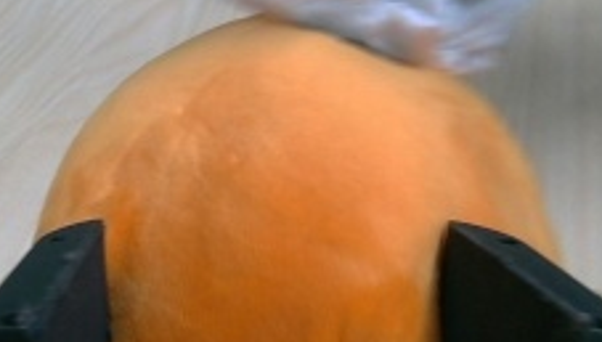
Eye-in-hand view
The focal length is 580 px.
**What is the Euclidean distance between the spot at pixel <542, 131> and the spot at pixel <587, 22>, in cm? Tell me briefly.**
Roughly 10.3 cm in a straight line.

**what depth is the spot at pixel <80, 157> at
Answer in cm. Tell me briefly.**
Around 11.1 cm.

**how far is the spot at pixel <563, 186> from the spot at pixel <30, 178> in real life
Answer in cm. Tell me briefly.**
They're about 21.4 cm apart.

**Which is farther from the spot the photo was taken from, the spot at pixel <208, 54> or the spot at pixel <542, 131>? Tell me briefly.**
My answer is the spot at pixel <542, 131>.

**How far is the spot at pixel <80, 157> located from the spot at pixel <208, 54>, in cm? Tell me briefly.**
3.3 cm or so.

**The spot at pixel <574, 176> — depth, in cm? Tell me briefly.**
25.6 cm or so.

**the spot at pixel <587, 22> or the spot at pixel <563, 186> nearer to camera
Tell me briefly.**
The spot at pixel <563, 186> is the nearer one.

